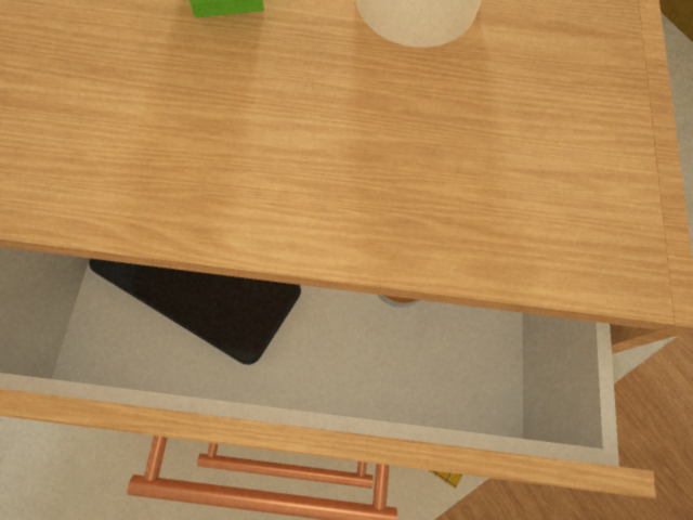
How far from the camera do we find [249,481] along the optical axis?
0.50 m

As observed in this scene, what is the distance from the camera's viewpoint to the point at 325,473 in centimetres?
42.5

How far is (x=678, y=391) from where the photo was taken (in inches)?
48.78

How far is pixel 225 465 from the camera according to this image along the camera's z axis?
424 mm

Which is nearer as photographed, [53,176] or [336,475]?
[53,176]

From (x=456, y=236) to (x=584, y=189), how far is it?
0.08 m

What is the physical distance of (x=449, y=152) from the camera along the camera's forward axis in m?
0.27

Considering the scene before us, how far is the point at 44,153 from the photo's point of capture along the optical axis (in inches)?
10.10

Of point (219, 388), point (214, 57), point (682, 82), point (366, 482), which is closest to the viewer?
point (214, 57)

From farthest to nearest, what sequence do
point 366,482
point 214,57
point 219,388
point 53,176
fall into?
point 366,482 > point 219,388 > point 214,57 > point 53,176

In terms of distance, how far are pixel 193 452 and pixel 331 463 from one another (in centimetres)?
14.4

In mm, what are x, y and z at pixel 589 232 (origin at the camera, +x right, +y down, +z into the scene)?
(126, -14, 255)

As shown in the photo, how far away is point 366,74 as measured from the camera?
0.927 feet

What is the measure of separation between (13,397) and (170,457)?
1.019ft

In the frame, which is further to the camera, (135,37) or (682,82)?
(682,82)

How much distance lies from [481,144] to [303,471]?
31.1cm

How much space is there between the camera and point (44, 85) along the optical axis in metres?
0.27

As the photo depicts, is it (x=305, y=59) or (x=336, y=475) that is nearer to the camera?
(x=305, y=59)

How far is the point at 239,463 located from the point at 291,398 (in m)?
0.11

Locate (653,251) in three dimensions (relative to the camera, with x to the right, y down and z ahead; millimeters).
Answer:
(158, -4, 252)

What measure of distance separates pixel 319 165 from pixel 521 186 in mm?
108

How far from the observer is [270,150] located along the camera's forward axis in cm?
26.3

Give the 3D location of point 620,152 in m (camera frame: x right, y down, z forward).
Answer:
(0.152, -0.060, 0.272)
